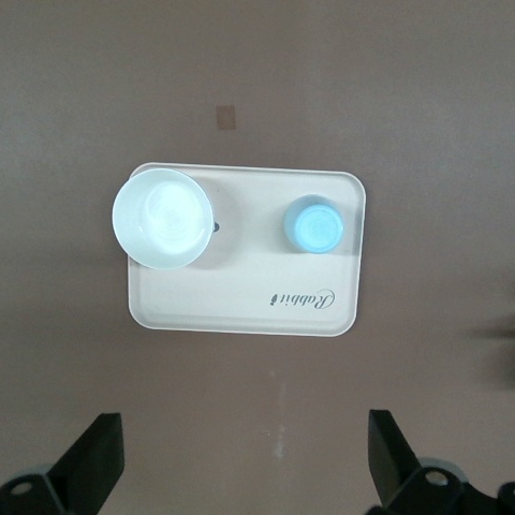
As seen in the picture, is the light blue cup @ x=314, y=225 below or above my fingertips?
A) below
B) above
B
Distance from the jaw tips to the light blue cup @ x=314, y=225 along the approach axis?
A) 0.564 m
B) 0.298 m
B
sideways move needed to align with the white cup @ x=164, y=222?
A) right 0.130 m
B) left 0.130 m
B
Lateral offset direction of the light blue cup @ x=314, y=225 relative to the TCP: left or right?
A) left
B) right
B
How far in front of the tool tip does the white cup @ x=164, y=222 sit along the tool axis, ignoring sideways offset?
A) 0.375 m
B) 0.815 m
A
